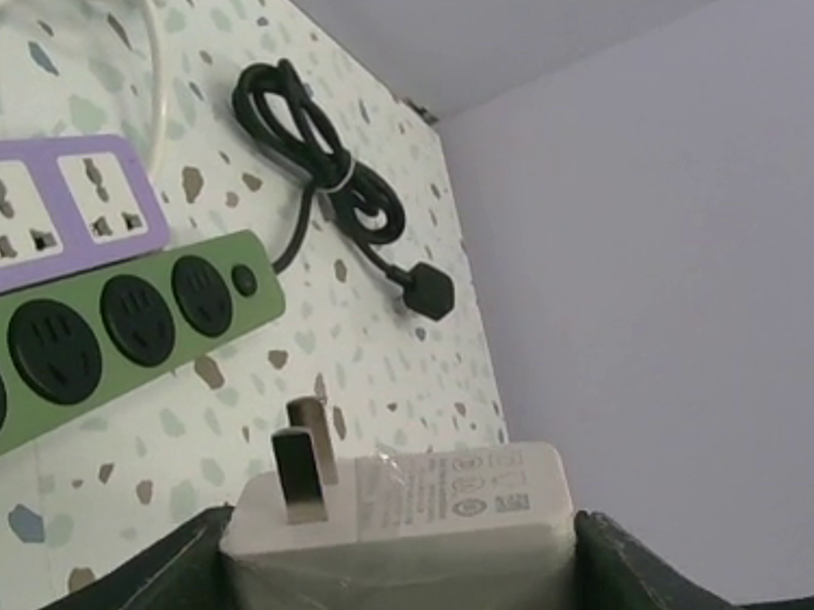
In this photo, which way should my eyes move to go from the plug located at <418, 600> to the green power strip located at <7, 373>, right or left?
Left
If a line-scan sensor read this frame column by column starting from the left edge, which would it capture first, the green power strip located at <7, 373> or the plug located at <418, 600>?
The green power strip
Is the sign of range_to(the green power strip located at <7, 373>) minus range_to(the plug located at <418, 600>) negative or positive?
Positive
